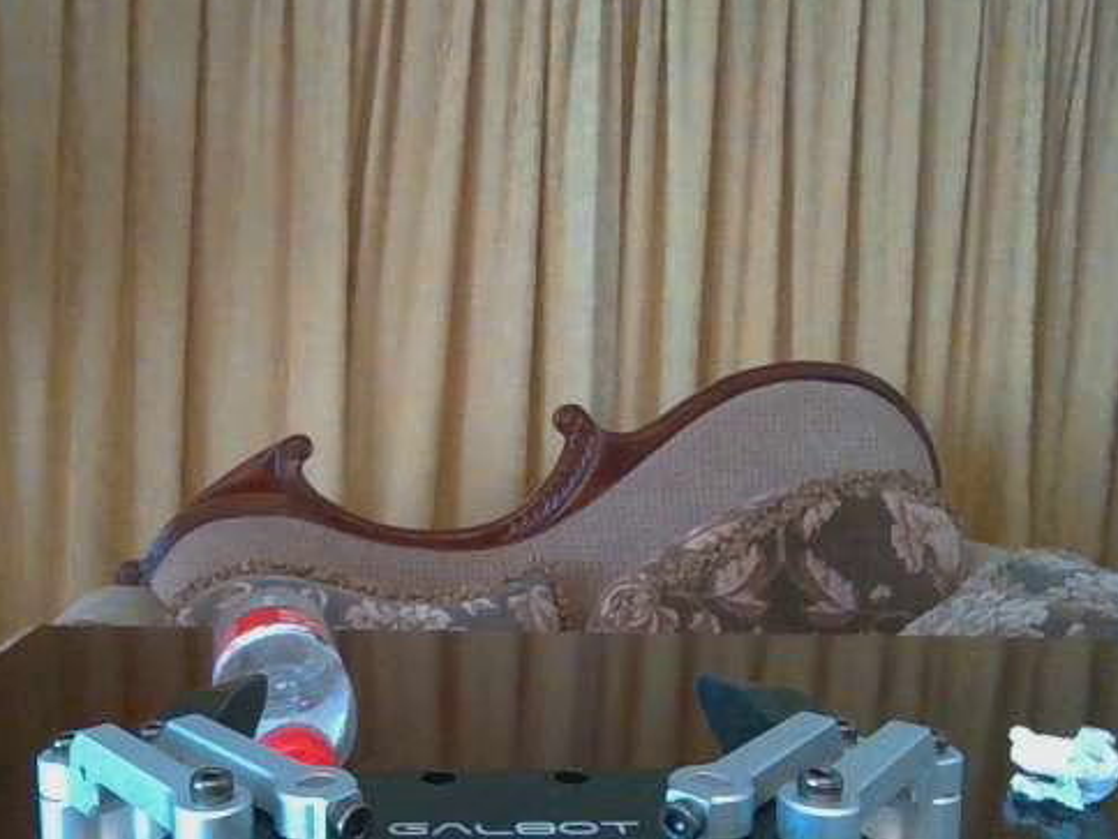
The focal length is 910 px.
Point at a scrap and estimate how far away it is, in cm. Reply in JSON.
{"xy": [1066, 761], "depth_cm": 40.2}
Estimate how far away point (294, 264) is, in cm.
229.4
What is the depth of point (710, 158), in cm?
237.8
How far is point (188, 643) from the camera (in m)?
0.602
